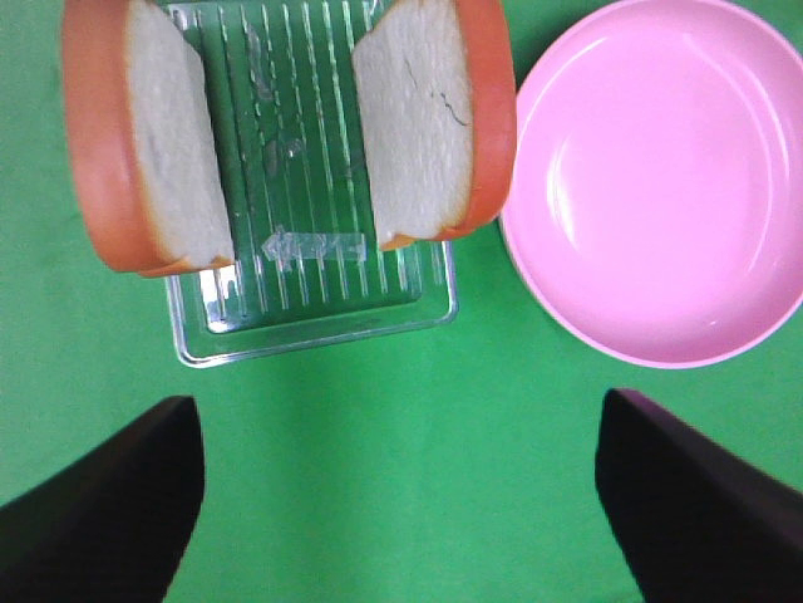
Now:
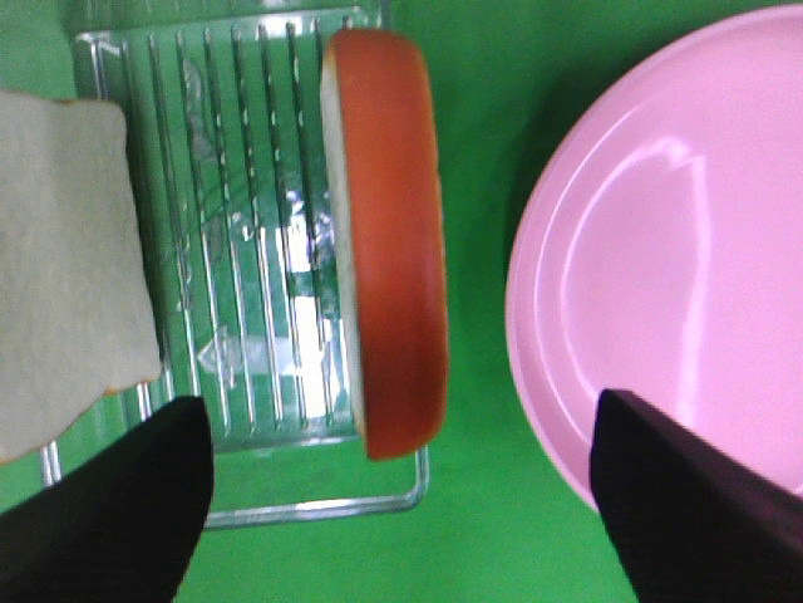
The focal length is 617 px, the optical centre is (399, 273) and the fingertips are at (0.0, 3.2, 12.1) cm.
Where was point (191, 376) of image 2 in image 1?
[255, 264]
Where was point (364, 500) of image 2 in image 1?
[405, 324]
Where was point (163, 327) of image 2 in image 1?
[233, 226]
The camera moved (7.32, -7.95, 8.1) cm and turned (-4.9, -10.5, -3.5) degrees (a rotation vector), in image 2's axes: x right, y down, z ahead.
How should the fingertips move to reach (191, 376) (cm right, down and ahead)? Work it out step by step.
Same point in image 1: (255, 264)
Lens distortion: small
Without the rotation = (255, 264) rotated by (4.9, 10.5, 3.5) degrees = (373, 207)
Disparity in x = 373 - 191 = 182 px
Pixels from centre = 373 - 399 = -26 px
Depth = (focal length * move right - pixels from centre * move ahead) / disparity = (617 * 7.32 - (-26) * 8.1) / 182 = (4516.44 - (-210.6)) / 182 = 4727.04 / 182 = 26.0 cm
Right of the camera = (x - centre x) * depth / focal length = (191 - 399) * 26.0 / 617 = -8.8 cm
Down from the camera = (y - centre y) * depth / focal length = (376 - 273) * 26.0 / 617 = 4.3 cm
Offset = (right, down, depth) - fingertips = (-8.8, 4.3, 26.0) - (0.0, 3.2, 12.1) = (-8.8, 1.1, 13.9) cm
Would closing now pinch that exact spot? no
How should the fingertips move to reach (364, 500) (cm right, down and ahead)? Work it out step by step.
Same point in image 1: (405, 324)
Lens distortion: small
Without the rotation = (405, 324) rotated by (4.9, 10.5, 3.5) degrees = (518, 275)
Disparity in y = 275 - 500 = -225 px
Pixels from centre = 275 - 273 = 2 px
Depth = (focal length * move down - pixels from centre * move ahead) / disparity = (617 * (-7.95) - 2 * 8.1) / (-225) = (-4905.15 - 16.2) / (-225) = -4921.35 / (-225) = 21.9 cm
Right of the camera = (x - centre x) * depth / focal length = (364 - 399) * 21.9 / 617 = -1.2 cm
Down from the camera = (y - centre y) * depth / focal length = (500 - 273) * 21.9 / 617 = 8.1 cm
Offset = (right, down, depth) - fingertips = (-1.2, 8.1, 21.9) - (0.0, 3.2, 12.1) = (-1.2, 4.9, 9.8) cm
Would closing now pinch that exact spot? no
